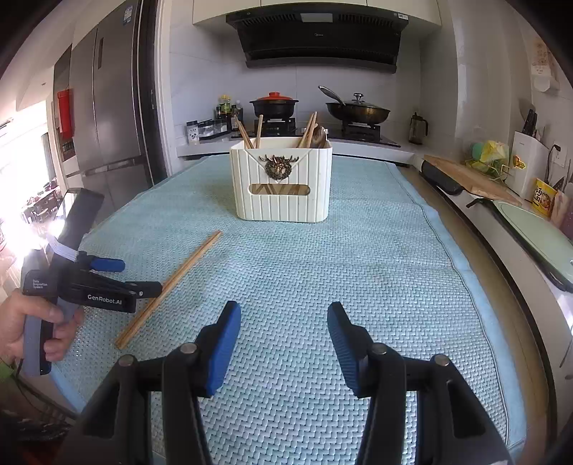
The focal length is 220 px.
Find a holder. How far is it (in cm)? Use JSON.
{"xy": [282, 185], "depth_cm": 33.3}
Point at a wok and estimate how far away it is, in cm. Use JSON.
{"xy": [358, 111], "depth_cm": 79.2}
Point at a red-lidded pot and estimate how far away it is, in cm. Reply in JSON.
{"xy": [274, 103], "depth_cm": 89.4}
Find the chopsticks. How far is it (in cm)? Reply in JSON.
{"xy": [168, 289], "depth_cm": 24.0}
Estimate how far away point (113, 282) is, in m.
0.17
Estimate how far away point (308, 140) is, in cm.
37.8
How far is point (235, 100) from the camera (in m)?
1.19
